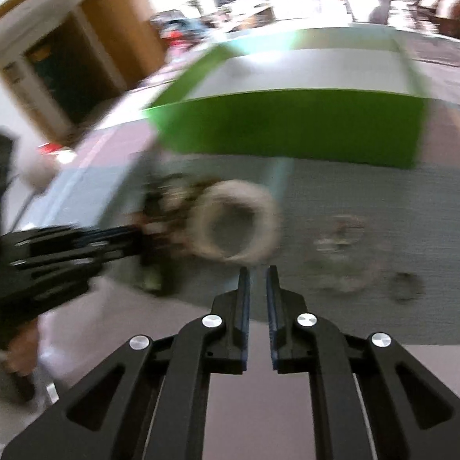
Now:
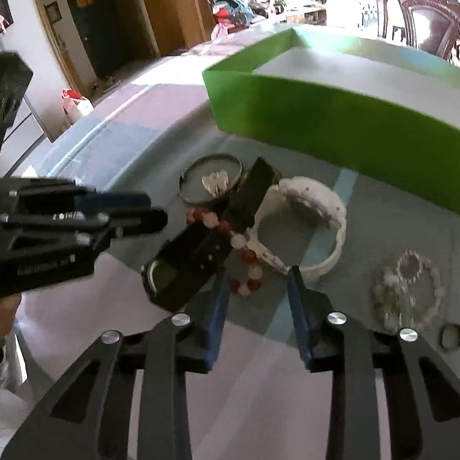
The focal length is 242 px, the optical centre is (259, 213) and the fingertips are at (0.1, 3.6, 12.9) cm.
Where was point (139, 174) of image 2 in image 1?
[116, 207]
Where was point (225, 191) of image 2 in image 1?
[175, 206]
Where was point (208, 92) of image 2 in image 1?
[156, 125]
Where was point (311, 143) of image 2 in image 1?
[253, 144]
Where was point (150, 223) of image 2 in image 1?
[135, 243]
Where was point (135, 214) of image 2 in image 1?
[121, 239]
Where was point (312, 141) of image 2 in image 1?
[254, 142]
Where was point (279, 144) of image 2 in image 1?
[226, 152]
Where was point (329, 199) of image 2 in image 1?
[255, 191]
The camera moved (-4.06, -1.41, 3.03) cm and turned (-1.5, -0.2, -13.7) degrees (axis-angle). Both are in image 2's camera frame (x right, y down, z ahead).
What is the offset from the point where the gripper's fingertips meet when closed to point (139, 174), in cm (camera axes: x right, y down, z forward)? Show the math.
Same point in image 1: (116, 207)
Lens distortion: too large to triangulate
Estimated depth ≈ 21.9 cm
Right of the camera ≈ -12.1 cm
Down from the camera ≈ -4.0 cm
Offset = (right, down, depth) − fingertips = (-12.1, -4.0, 21.9) − (0.1, 3.6, 12.9) = (-12.2, -7.6, 9.0) cm
Between the fingers? no
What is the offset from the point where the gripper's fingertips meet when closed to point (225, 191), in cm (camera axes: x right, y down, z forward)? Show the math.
Same point in image 1: (175, 206)
Lens distortion: too large to triangulate
Estimated depth ≈ 19.0 cm
Right of the camera = (x − centre x) × depth / focal length = (225 − 259) × 19.0 / 242 = -2.7 cm
Down from the camera = (y − centre y) × depth / focal length = (191 − 213) × 19.0 / 242 = -1.7 cm
Offset = (right, down, depth) − fingertips = (-2.7, -1.7, 19.0) − (0.1, 3.6, 12.9) = (-2.8, -5.3, 6.1) cm
Between the fingers? no
